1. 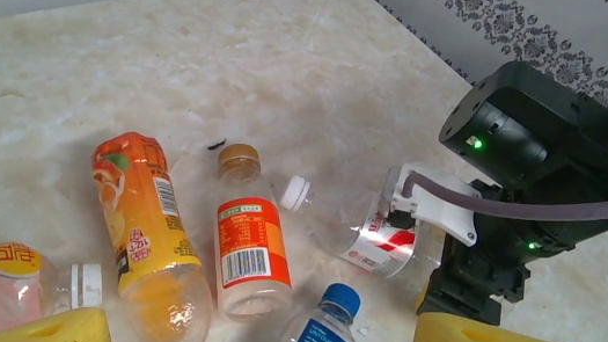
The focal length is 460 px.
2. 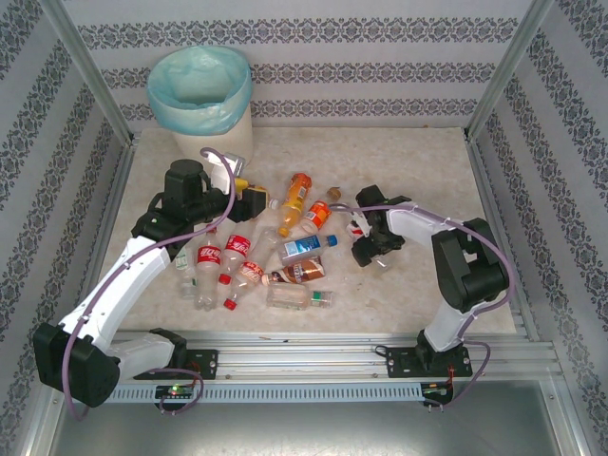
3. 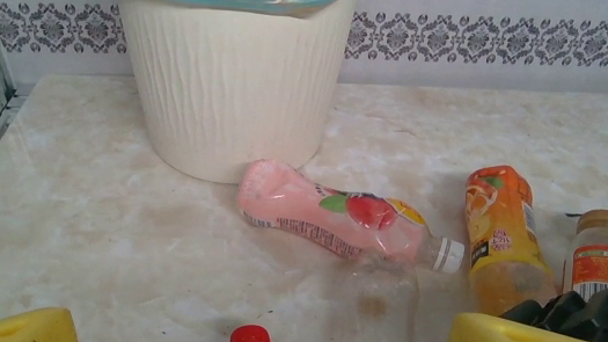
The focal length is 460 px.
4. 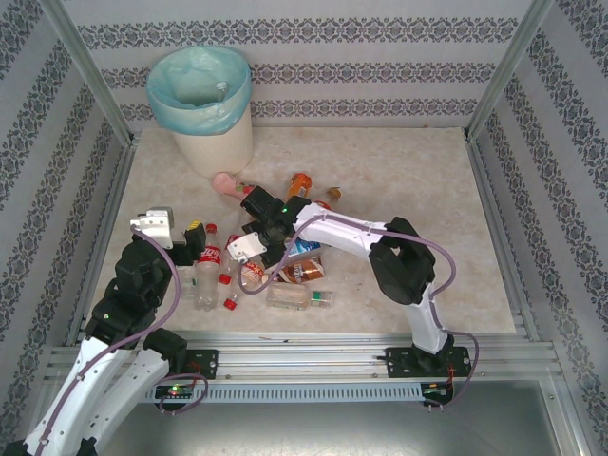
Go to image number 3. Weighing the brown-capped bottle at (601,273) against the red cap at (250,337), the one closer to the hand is the red cap.
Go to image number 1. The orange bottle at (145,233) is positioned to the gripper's left.
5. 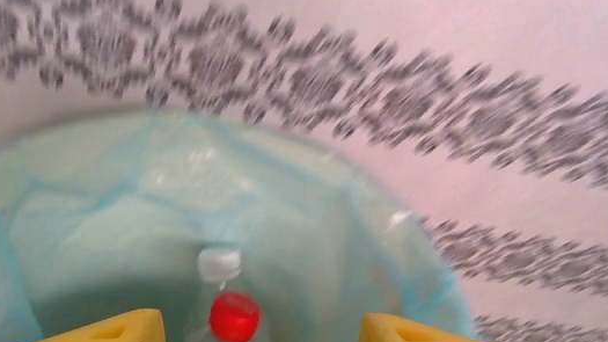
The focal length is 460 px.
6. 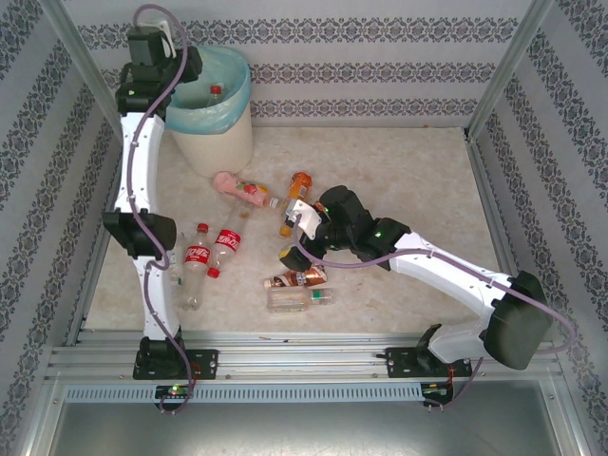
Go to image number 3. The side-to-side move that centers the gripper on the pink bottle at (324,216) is 6 cm right.
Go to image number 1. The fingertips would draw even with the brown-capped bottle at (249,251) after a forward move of 21 cm.
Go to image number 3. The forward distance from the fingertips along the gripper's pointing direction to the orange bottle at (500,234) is 26 cm.
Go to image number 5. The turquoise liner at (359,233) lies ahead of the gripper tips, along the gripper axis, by 17 cm.
